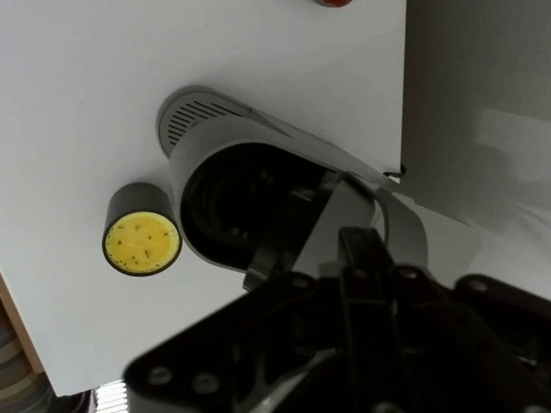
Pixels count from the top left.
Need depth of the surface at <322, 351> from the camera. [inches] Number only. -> 4.9
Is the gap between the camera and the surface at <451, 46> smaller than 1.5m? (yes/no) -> Yes
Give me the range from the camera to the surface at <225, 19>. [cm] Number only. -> 52.3
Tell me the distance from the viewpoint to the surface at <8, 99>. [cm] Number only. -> 49.1
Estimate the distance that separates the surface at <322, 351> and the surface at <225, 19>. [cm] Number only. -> 49.0
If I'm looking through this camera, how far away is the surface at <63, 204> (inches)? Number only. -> 21.8
